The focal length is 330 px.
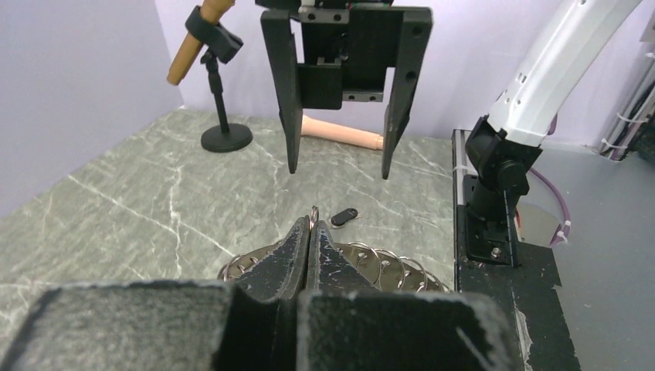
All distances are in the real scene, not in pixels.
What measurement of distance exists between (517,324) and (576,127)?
50.6 cm

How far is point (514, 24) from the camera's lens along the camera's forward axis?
1.985 ft

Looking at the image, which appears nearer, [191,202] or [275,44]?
[275,44]

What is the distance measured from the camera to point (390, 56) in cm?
27.3

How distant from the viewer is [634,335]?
1.180 ft

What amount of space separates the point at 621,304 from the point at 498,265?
135 millimetres

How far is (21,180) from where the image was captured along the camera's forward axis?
56.3 cm

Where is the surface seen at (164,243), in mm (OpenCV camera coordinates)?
(-238, 83, 487)

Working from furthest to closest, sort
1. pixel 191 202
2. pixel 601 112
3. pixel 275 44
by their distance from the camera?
pixel 601 112
pixel 191 202
pixel 275 44

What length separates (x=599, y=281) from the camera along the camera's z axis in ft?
1.36

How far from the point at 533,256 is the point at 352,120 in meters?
0.48

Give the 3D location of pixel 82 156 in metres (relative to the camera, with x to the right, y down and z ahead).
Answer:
(-0.489, -0.062, 0.660)

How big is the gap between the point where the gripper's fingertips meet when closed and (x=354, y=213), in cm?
38.1

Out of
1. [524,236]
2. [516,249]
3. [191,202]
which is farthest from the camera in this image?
[191,202]

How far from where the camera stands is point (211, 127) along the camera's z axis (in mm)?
789

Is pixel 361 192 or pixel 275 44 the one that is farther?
pixel 361 192

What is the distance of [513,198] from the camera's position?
454 mm

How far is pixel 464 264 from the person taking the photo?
44.4 cm

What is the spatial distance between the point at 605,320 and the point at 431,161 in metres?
0.36

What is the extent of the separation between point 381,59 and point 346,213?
0.29m

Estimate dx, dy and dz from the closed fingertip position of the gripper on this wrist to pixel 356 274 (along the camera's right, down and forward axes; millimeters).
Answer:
(14, 5, -64)

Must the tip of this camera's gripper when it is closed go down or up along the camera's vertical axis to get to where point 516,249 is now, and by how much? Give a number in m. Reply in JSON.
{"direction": "down", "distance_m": 0.066}

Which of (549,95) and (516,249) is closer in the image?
(549,95)

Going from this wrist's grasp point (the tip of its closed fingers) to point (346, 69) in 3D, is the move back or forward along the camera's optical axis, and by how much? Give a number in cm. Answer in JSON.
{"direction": "forward", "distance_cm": 14.8}

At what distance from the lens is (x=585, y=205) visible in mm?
534

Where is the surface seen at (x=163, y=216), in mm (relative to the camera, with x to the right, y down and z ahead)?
(-263, 46, 535)

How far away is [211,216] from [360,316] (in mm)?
536
